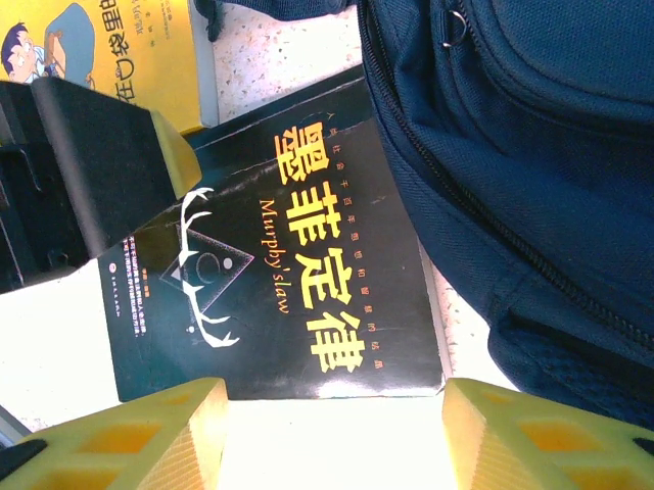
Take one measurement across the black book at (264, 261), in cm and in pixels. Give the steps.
Actual size ~ 14.6 cm
Opposite edges: (242, 116), (286, 398)
Apparent size = sqrt((286 - 242)**2 + (398 - 116)**2) = 285 px
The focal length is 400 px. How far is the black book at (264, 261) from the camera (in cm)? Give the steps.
Distance from the camera = focal length * actual size / apparent size = 400 * 14.6 / 285 = 20.5 cm
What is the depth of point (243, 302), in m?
0.21
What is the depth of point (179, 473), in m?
0.07
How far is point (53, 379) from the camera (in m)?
0.31
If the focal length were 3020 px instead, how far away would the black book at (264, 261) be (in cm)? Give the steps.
Distance from the camera = focal length * actual size / apparent size = 3020 * 14.6 / 285 = 154.7 cm
